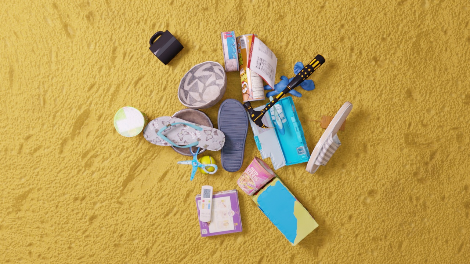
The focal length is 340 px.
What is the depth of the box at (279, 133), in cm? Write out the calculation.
Edges: (282, 97), (305, 162)
Real size across the view ≈ 23.3 cm
Size in pixels = √((305 - 282)² + (162 - 97)²) = 69 px
Distance from the camera = focal length · real size / size in pixels = 340 · 23.3 / 69 = 114.8 cm
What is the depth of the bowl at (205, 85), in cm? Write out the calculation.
Edges: (178, 86), (226, 86)
Real size across the view ≈ 15.9 cm
Size in pixels = 226 - 178 = 48 px
Distance from the camera = focal length · real size / size in pixels = 340 · 15.9 / 48 = 112.6 cm
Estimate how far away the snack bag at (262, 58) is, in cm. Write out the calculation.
Edges: (252, 35), (272, 89)
Real size across the view ≈ 18.7 cm
Size in pixels = √((272 - 252)² + (89 - 35)²) = 58 px
Distance from the camera = focal length · real size / size in pixels = 340 · 18.7 / 58 = 109.6 cm
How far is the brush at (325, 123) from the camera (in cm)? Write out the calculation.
Edges: (309, 120), (345, 124)
Real size across the view ≈ 12.6 cm
Size in pixels = √((345 - 309)² + (124 - 120)²) = 36 px
Distance from the camera = focal length · real size / size in pixels = 340 · 12.6 / 36 = 119.0 cm
